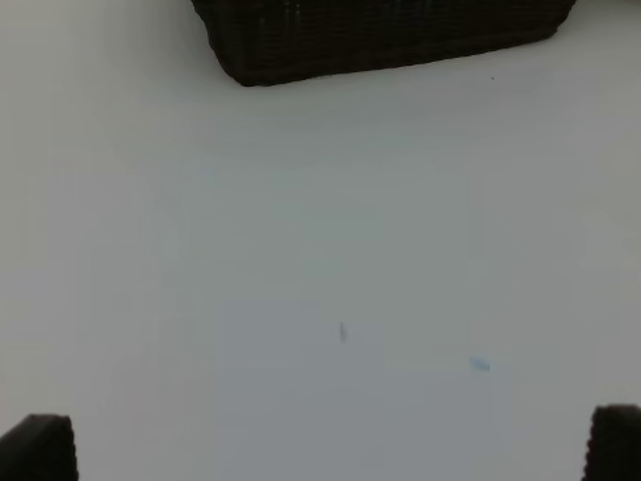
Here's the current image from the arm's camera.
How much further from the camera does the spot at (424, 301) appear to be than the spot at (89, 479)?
5.6 cm
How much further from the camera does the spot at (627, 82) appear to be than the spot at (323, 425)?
13.6 cm
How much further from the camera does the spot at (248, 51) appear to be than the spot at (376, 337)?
6.8 cm
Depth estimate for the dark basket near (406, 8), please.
46.4 cm
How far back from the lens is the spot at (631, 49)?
52.6 cm
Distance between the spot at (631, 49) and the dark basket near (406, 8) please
16.5 cm
